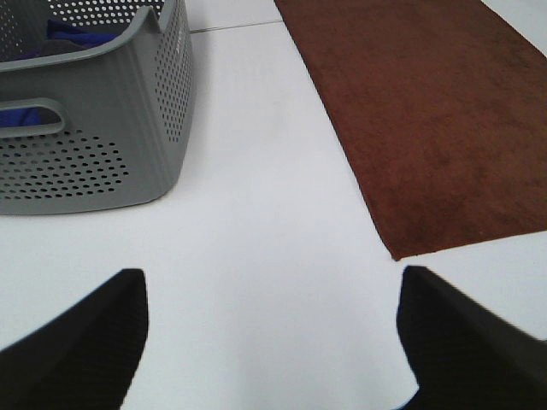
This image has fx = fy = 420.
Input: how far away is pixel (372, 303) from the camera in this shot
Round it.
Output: 38 cm.
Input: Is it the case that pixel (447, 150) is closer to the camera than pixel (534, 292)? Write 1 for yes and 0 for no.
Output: 0
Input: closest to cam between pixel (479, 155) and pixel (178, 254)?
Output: Pixel (178, 254).
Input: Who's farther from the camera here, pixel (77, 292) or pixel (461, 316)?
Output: Pixel (77, 292).
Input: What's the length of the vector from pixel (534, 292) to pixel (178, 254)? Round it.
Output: 33 cm.
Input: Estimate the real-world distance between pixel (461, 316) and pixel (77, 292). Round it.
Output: 38 cm.
